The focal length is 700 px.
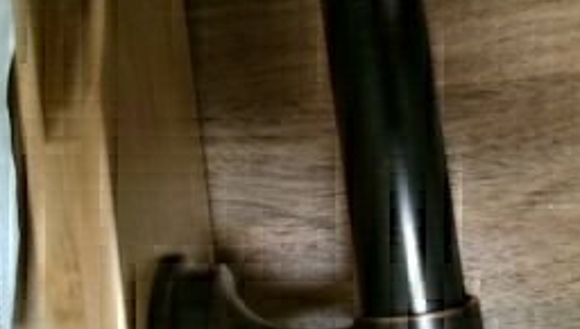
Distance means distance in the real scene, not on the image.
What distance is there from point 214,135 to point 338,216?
0.04 metres

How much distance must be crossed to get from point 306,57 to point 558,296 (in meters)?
0.10

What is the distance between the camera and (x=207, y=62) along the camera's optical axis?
8.34 inches

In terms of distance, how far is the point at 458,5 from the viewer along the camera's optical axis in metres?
0.21

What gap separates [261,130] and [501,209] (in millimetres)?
76

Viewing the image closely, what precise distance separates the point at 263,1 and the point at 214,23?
0.65 inches

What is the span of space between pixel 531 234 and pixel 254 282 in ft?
0.27

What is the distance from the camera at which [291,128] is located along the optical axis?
8.25 inches

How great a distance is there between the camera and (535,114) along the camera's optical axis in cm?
20.5

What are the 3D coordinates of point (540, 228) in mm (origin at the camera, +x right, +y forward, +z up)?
(75, 204, -19)

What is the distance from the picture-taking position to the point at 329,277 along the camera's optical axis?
206mm

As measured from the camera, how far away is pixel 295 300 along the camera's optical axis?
0.21m

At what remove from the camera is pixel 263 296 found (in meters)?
0.21

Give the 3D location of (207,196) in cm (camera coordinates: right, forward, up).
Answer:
(-2.4, 20.4, -0.9)

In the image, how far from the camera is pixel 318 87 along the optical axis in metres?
0.21

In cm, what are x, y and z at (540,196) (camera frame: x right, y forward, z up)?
(7.5, 20.4, -1.0)

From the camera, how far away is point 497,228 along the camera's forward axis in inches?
8.04
